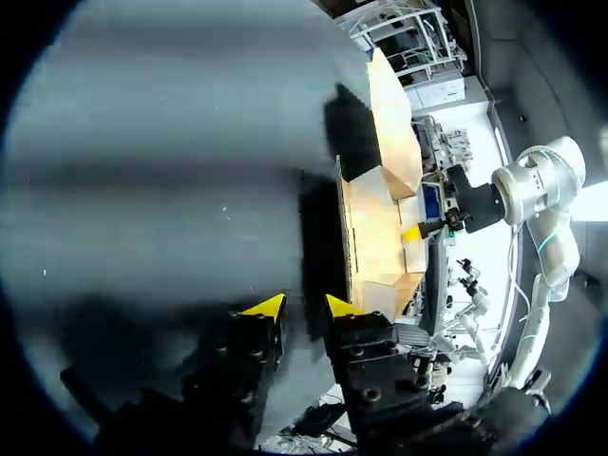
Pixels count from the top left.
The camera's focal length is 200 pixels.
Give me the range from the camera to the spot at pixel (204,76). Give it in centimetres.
Approx. 9 centimetres
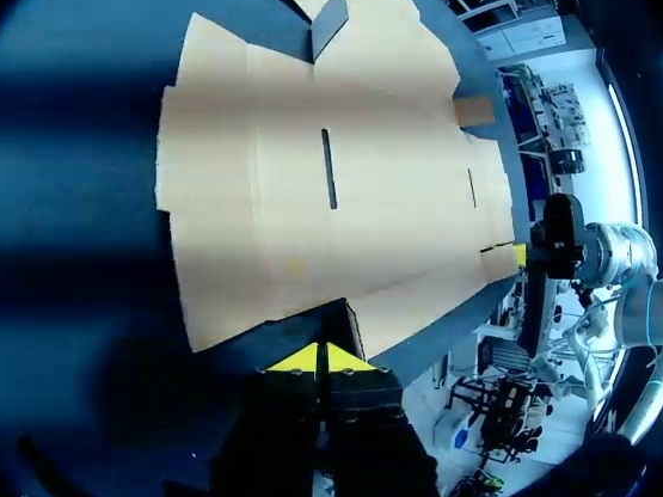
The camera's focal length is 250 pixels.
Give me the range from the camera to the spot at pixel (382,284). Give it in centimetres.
Approx. 15 centimetres
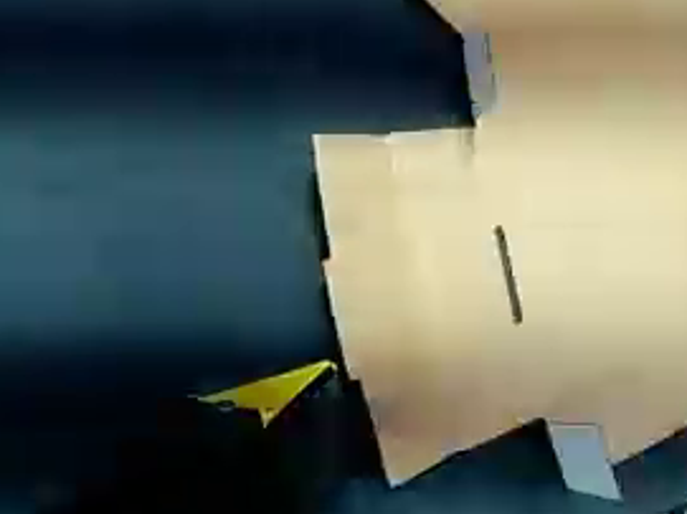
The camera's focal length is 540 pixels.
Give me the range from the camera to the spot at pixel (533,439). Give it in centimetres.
Approx. 23 centimetres
